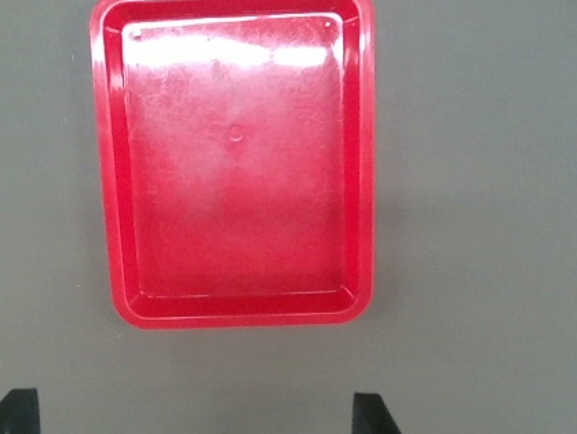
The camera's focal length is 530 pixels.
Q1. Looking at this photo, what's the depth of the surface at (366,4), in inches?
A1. It's roughly 19 in from the lens.

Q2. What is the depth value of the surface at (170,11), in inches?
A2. It's roughly 20 in from the lens.

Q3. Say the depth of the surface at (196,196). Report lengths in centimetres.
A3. It's roughly 54 cm from the lens.

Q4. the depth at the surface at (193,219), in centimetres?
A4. Around 55 cm.

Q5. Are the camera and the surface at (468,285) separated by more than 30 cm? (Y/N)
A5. Y.

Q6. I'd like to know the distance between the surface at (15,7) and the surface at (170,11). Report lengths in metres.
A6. It's about 0.16 m.

